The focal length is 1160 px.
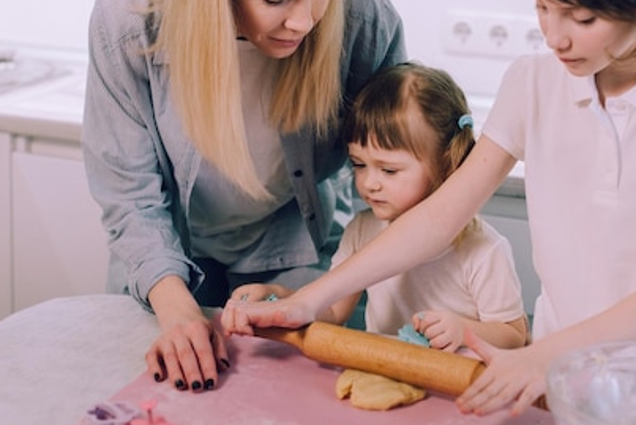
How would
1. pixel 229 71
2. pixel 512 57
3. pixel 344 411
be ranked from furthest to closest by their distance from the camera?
1. pixel 512 57
2. pixel 229 71
3. pixel 344 411

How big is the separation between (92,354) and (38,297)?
3.55ft

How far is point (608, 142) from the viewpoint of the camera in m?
1.27

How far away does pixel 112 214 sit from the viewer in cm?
155

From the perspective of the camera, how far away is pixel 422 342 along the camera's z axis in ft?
4.46

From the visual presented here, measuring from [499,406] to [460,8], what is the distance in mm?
1302

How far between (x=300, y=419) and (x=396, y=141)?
48 cm

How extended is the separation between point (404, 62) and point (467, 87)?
684mm

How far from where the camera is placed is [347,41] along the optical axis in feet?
5.28

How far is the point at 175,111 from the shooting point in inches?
61.0

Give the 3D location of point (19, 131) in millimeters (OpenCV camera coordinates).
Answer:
(-559, -151, 2190)

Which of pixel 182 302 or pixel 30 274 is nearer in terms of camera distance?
pixel 182 302

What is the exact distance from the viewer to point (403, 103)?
1.52 metres

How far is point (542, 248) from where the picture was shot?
1.39m

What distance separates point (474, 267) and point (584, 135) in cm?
30

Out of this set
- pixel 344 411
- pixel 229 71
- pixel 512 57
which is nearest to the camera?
pixel 344 411

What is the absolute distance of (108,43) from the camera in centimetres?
153

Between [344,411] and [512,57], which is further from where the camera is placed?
[512,57]

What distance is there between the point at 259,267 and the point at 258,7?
482 millimetres

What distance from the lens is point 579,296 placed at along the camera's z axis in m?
1.36

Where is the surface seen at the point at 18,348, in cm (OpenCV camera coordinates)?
(-33, 15, 129)

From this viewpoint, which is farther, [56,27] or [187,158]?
[56,27]

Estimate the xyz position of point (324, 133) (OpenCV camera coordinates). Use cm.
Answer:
(1, -11, 162)
